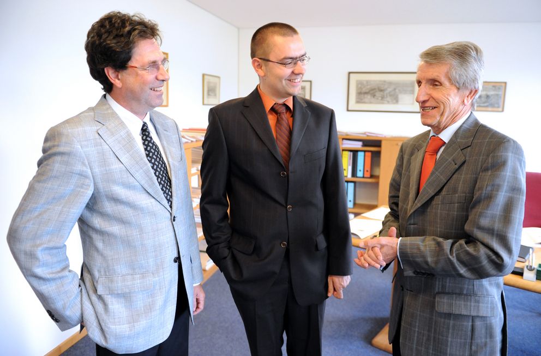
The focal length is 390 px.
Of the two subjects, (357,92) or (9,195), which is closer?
(9,195)

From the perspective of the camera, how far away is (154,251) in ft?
4.44

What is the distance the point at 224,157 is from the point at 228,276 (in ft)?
1.62

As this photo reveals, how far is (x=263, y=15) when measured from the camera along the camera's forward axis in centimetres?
466

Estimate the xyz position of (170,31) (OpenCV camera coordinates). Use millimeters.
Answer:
(-965, -1417, 3781)

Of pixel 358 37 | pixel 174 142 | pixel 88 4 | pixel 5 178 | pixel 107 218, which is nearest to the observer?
pixel 107 218

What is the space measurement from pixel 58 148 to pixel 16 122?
1.29m

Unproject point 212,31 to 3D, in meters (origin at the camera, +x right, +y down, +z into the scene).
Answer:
(-0.70, -1.77, 4.73)

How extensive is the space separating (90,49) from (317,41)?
4.54 meters

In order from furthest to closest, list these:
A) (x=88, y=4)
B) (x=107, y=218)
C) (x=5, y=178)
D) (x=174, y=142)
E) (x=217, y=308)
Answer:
(x=217, y=308)
(x=88, y=4)
(x=5, y=178)
(x=174, y=142)
(x=107, y=218)

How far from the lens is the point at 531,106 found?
493 centimetres

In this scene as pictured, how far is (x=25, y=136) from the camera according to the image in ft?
7.38

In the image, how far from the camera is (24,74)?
2.20 meters

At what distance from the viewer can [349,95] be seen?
5465mm

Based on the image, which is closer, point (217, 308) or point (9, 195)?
point (9, 195)

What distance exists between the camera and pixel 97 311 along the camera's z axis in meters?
1.29

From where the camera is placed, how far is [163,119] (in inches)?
63.4

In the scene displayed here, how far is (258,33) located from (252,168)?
56 centimetres

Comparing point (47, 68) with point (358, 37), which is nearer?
point (47, 68)

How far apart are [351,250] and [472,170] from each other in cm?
61

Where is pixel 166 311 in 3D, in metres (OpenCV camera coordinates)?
(-0.37, 0.48, 1.40)

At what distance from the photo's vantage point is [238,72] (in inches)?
225

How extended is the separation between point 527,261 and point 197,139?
2.46 meters
